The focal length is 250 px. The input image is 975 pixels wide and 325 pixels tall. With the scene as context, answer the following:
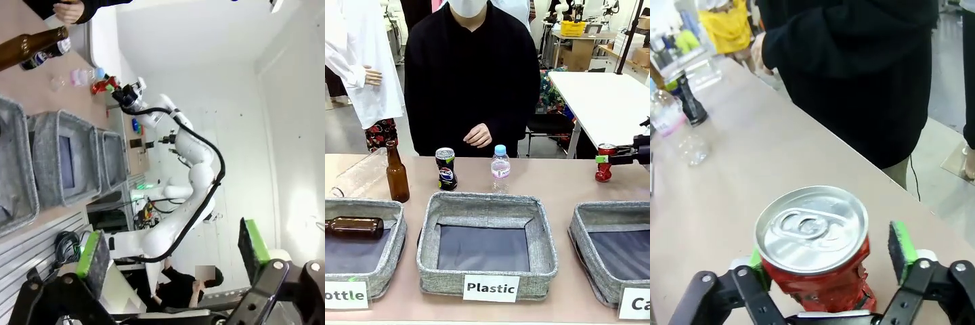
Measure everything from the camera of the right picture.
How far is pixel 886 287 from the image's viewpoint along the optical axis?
19.0 cm

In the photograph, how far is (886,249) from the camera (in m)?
0.216

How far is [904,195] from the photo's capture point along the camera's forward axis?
9.94 inches

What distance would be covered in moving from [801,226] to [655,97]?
1.142 ft

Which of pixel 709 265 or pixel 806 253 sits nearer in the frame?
pixel 806 253

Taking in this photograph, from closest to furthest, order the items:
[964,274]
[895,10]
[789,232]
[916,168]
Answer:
1. [964,274]
2. [789,232]
3. [895,10]
4. [916,168]

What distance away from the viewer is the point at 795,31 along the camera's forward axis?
355 millimetres

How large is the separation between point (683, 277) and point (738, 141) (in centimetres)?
25.0

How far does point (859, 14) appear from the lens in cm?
29.9

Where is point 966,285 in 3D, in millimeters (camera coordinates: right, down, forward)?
(65, 52, 81)

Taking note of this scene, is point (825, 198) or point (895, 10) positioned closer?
point (825, 198)

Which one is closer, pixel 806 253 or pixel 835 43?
pixel 806 253

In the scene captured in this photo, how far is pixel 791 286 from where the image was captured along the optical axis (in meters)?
0.113

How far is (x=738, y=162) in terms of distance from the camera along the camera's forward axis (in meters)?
0.380

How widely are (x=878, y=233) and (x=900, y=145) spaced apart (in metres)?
0.302

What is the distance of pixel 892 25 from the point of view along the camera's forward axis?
299 mm

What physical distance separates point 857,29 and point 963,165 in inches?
49.13

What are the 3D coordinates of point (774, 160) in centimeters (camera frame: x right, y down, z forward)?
(-5.5, -0.4, 35.7)

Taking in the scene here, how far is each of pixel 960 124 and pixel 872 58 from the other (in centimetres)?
136.2

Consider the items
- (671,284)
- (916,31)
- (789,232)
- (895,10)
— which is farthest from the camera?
(916,31)

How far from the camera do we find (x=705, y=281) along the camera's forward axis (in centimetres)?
9.6

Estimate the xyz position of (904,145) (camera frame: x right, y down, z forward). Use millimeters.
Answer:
(193, -36, 494)

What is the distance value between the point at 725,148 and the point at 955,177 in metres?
1.235
